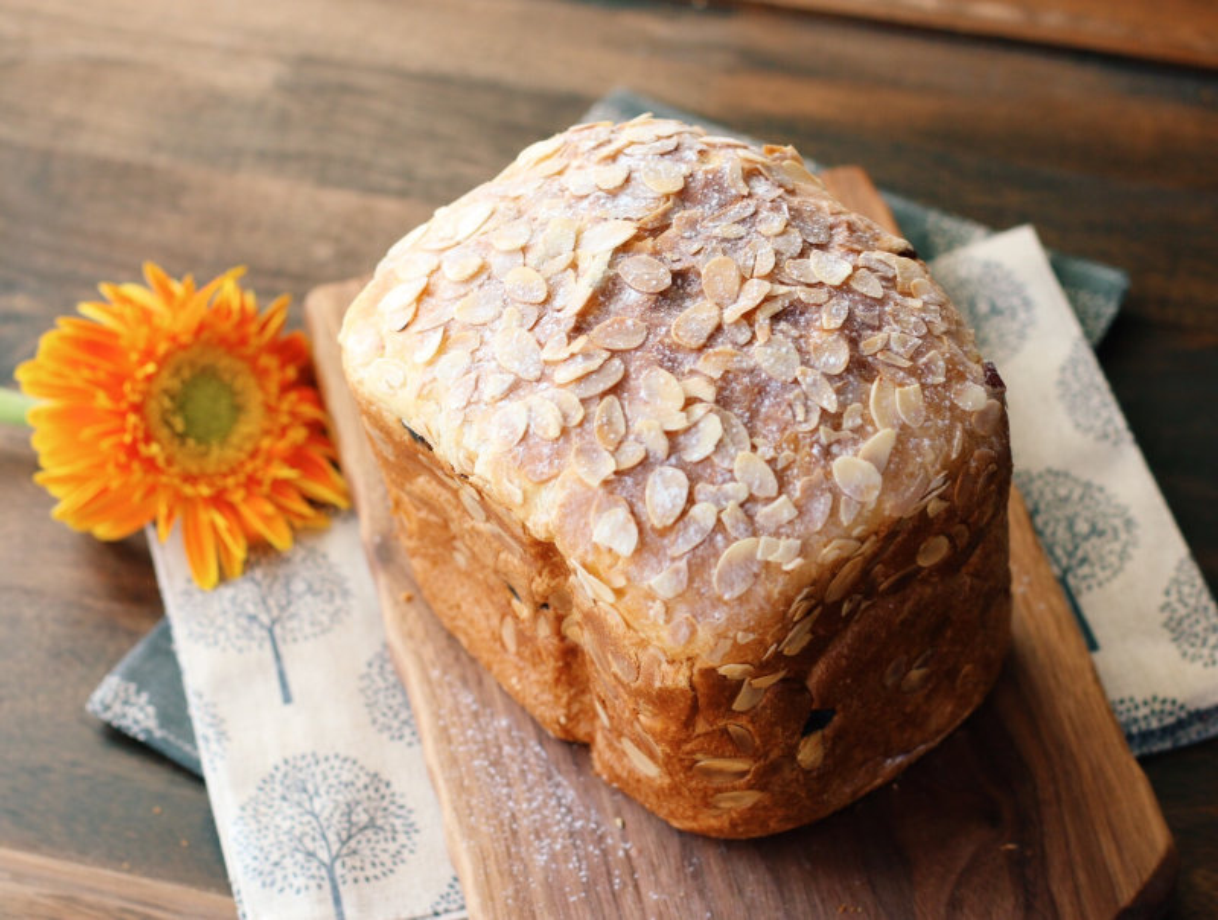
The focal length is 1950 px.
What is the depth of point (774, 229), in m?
0.502
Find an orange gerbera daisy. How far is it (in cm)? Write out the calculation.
Position in the image: (181, 419)
Edges: (41, 340), (346, 504)
Span in pixels = sqrt((346 - 41)**2 + (504 - 340)**2) = 346 px
Physical span ~ 10.4 cm
Distance = focal length * physical span / span in pixels = 1950 * 10.4 / 346 = 58.6 cm
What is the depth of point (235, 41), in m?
0.734
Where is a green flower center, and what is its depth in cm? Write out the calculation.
Position in the image: (204, 410)
Edges: (204, 345), (206, 474)
Span in pixels = sqrt((206 - 204)**2 + (474 - 345)**2) = 129 px
Physical span ~ 3.9 cm
Distance = focal length * physical span / span in pixels = 1950 * 3.9 / 129 = 59.0 cm
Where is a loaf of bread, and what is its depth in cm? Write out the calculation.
Position in the image: (695, 471)
Edges: (487, 185), (908, 763)
Span in pixels = sqrt((908 - 487)**2 + (763 - 185)**2) = 715 px
Physical span ~ 18.0 cm
Distance = focal length * physical span / span in pixels = 1950 * 18.0 / 715 = 49.1 cm
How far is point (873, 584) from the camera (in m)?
0.481
